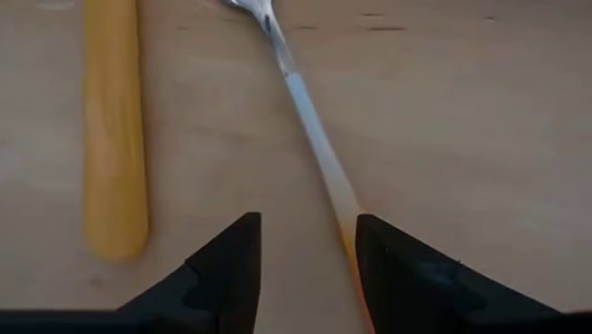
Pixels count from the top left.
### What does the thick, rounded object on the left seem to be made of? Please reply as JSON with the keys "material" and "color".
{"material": "wood", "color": "yellowish-orange"}

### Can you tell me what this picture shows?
Two dark gripper fingers reach over a utensil with a metal end and a handle that fades from pale blue to orange, with a rounded yellowish handle-like object lying to the left.

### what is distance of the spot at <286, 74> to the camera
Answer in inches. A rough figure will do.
The camera sees the spot at <286, 74> at a depth of 5 in.

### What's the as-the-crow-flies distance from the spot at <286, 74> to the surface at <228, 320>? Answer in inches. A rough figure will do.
The distance separating the spot at <286, 74> and the surface at <228, 320> is roughly 3 in.

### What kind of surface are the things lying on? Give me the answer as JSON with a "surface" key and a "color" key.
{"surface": "flat wood-look surface", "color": "light brown"}

